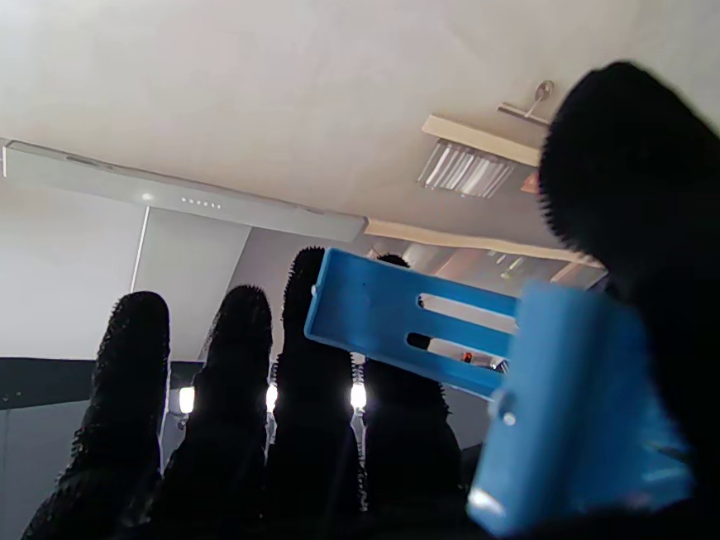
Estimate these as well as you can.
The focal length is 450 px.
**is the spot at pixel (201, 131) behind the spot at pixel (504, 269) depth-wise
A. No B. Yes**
A.

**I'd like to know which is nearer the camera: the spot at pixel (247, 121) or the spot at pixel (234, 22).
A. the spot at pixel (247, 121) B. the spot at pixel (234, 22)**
B.

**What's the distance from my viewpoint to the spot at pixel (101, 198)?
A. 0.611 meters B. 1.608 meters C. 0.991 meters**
A.

